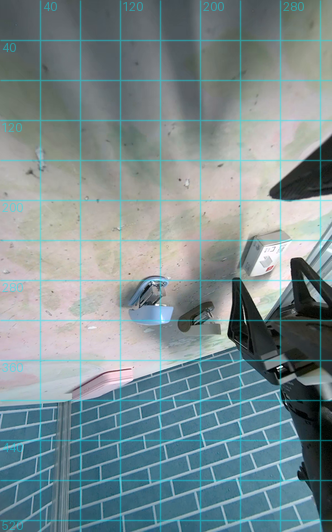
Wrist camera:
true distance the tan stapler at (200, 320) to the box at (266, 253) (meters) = 0.157
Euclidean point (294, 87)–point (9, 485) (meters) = 0.942
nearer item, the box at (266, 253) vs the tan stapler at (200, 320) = box
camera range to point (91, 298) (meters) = 0.208
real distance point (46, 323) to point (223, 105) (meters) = 0.262
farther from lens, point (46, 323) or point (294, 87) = point (46, 323)
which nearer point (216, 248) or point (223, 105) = point (223, 105)
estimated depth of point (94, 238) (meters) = 0.144
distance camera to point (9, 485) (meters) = 0.511
